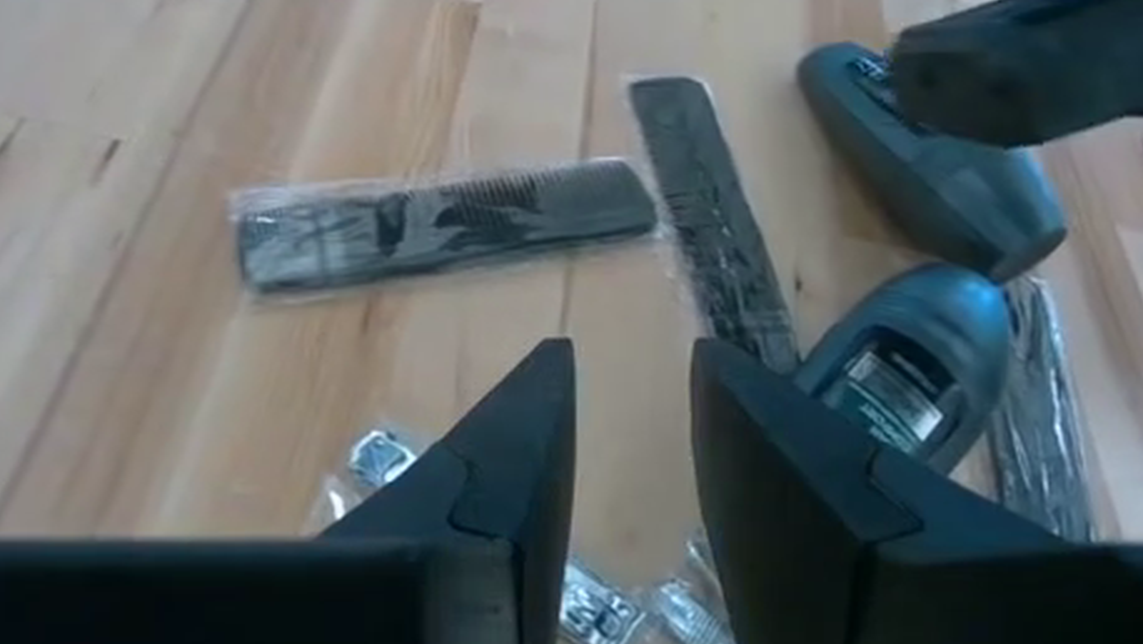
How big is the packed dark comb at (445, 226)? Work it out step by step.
Actual span ≈ 12.9 cm
Opposite edges: (237, 245), (655, 208)
Apparent span = √((655 − 237)² + (245 − 208)²) = 420 px
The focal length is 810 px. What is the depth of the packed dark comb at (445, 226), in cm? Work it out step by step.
Distance = focal length × actual span ÷ apparent span = 810 × 12.9 ÷ 420 = 24.9 cm
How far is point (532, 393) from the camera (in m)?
0.085
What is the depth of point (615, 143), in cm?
28.3
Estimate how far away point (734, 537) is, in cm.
8.4
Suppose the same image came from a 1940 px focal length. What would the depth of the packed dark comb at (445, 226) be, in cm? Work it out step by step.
Distance = focal length × actual span ÷ apparent span = 1940 × 12.9 ÷ 420 = 59.6 cm
